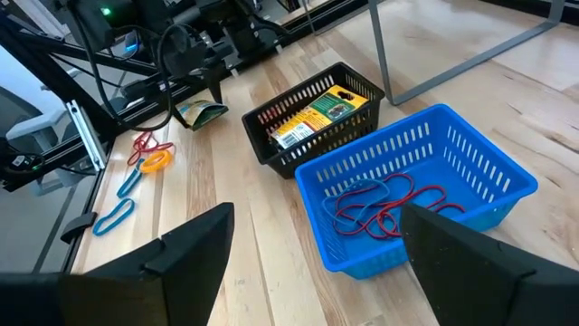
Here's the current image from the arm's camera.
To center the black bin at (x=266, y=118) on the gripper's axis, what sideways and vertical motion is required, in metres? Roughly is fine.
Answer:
Shift 0.04 m left and 0.03 m down.
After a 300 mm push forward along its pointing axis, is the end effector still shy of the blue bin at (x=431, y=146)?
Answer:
No
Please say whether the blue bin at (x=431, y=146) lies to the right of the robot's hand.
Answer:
Yes
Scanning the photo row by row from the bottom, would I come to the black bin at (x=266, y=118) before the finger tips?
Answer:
No.
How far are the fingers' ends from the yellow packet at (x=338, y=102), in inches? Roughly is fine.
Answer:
Something like 11 in.
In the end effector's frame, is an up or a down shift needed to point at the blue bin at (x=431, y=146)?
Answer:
Move down.
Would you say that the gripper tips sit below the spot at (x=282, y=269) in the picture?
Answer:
No.
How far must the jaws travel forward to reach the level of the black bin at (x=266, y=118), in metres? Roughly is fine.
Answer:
About 0.30 m.
